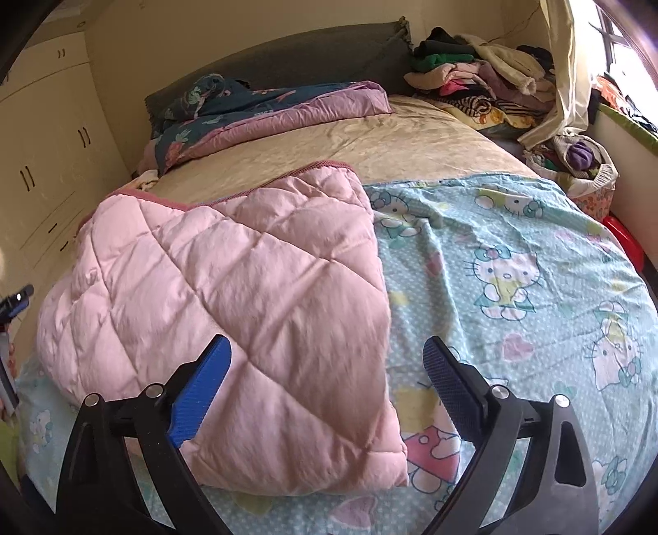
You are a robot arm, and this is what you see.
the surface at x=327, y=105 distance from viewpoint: 0.900 m.
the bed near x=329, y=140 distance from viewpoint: 0.701 m.
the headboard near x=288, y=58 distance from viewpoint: 1.273 m.
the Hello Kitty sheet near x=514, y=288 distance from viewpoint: 0.209 m.
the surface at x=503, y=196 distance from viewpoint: 0.305 m.
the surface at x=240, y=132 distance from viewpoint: 0.943 m.
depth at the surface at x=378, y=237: 0.315 m.
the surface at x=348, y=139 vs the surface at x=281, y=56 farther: The surface at x=281, y=56.
